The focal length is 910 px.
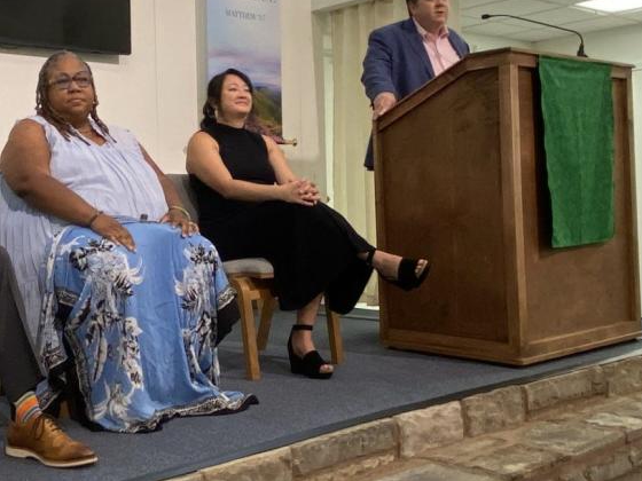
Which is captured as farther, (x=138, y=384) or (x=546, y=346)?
(x=546, y=346)

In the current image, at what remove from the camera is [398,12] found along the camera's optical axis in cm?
565

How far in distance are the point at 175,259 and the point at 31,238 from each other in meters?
0.38

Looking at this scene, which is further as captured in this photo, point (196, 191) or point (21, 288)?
point (196, 191)

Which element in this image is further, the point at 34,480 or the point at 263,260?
the point at 263,260

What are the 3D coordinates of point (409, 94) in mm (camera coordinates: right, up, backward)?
(304, 513, -3218)

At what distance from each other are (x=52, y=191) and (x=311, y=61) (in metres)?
3.94

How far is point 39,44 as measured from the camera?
441cm

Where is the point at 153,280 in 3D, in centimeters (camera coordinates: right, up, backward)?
(-43, -10, -230)

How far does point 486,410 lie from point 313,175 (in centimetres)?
351

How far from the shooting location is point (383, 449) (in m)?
2.32

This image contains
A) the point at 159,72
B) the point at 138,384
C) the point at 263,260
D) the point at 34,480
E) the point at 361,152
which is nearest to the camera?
the point at 34,480

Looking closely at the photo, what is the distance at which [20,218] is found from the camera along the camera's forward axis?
232cm

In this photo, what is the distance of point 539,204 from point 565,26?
420cm

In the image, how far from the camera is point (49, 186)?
2.27m

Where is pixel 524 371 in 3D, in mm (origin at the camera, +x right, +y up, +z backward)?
(616, -399, -2921)

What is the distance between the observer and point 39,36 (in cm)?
440

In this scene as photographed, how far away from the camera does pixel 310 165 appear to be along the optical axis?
5978 millimetres

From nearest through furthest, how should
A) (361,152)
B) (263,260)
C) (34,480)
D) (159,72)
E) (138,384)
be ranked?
(34,480) < (138,384) < (263,260) < (159,72) < (361,152)

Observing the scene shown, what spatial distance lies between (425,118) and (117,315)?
1427 millimetres

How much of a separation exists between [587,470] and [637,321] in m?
1.18

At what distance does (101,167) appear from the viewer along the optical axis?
247 cm

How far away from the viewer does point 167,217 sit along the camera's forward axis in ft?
8.43
